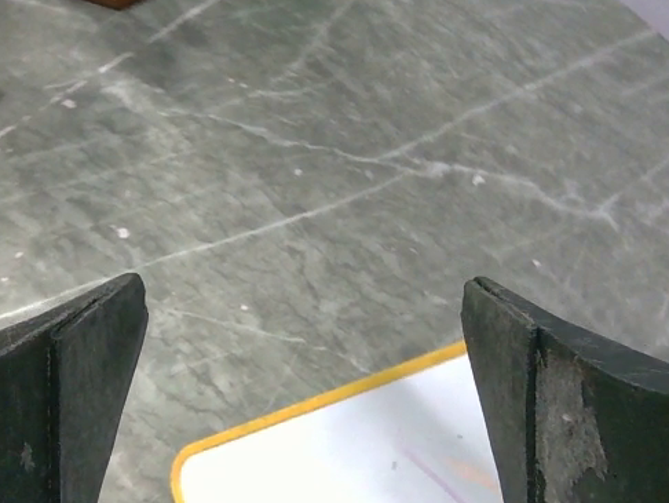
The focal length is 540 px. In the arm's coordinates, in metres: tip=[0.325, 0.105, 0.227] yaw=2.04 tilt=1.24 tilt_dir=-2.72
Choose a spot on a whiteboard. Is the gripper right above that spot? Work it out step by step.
Whiteboard: at (379, 465)
Where the gripper would land: (278, 362)
Offset right in the image ≈ 0.044 m
Offset up in the image ≈ -0.056 m
Image right, in the arm's axes = (cos(yaw), sin(yaw)) = (cos(2.04), sin(2.04)) = (-0.452, 0.892)
Image up, in the arm's axes = (-sin(yaw), cos(yaw)) = (-0.892, -0.452)
Move = offset right × image right + offset up × image up = 0.044 × (-0.452, 0.892) + (-0.056) × (-0.892, -0.452) = (0.030, 0.065) m
New position = tip + move = (0.325, 0.105) + (0.030, 0.065) = (0.355, 0.170) m
Length of the move = √(0.030² + 0.065²) = 0.072 m
Lined up (within 0.02 m)? 0.072 ≥ 0.02, so no
